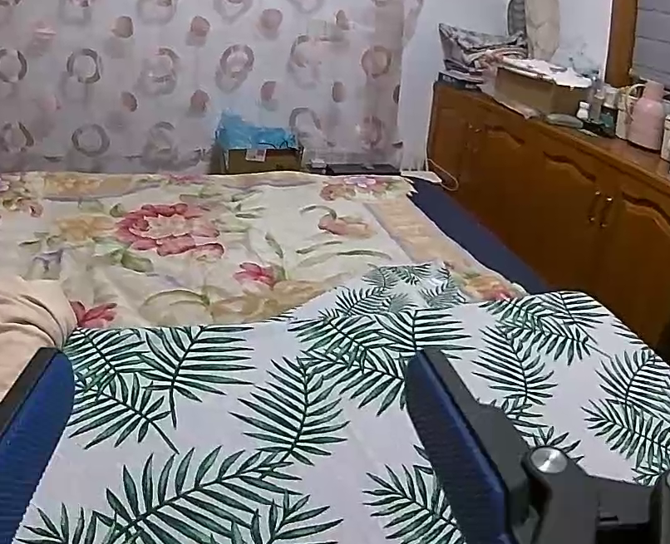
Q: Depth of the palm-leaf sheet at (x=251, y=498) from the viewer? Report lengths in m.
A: 0.28 meters.
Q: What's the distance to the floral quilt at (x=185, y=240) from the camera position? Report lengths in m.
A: 1.10 meters.
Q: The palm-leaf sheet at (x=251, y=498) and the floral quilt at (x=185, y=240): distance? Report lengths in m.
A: 0.90 meters.
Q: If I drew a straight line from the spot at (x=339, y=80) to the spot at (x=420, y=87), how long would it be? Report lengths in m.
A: 0.41 meters.
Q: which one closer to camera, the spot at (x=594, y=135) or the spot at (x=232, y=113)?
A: The spot at (x=594, y=135).
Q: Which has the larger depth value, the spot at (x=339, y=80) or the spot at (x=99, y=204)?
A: The spot at (x=339, y=80).
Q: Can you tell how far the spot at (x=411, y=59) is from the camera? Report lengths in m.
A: 2.15 meters.
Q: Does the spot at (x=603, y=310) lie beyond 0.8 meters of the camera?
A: No.
